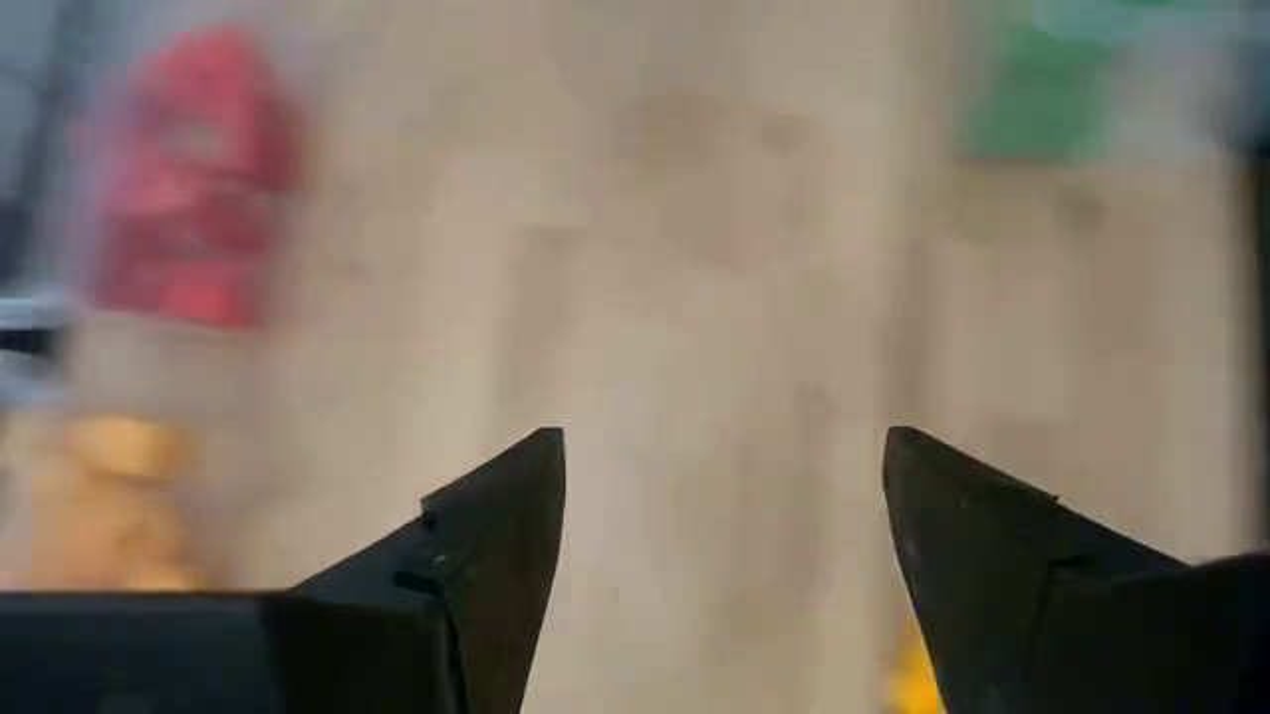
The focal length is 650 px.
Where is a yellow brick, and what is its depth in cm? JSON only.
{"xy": [126, 447], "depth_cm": 39.5}
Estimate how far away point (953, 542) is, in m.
0.081
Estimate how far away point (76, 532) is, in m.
0.379
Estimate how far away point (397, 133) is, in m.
0.425
